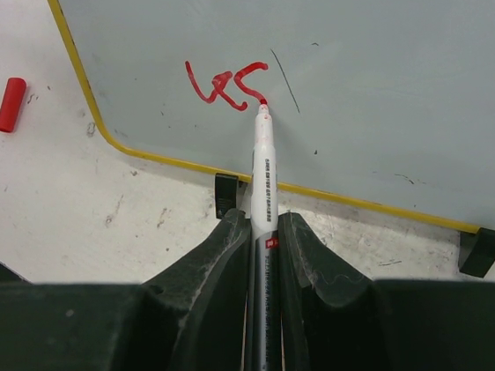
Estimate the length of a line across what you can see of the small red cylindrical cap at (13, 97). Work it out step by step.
Physical size ≈ 4.4 cm
Endpoints: (4, 132), (19, 78)
Apparent size = √((19 − 4)² + (132 − 78)²) = 56 px
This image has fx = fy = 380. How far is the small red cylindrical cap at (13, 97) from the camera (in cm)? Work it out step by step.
Depth = focal length × physical size ÷ apparent size = 380 × 4.4 ÷ 56 = 29.9 cm
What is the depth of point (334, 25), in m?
0.152
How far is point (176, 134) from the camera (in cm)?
22.3
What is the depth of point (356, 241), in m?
0.231
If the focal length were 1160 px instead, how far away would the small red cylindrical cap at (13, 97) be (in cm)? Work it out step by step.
Depth = focal length × physical size ÷ apparent size = 1160 × 4.4 ÷ 56 = 91.1 cm
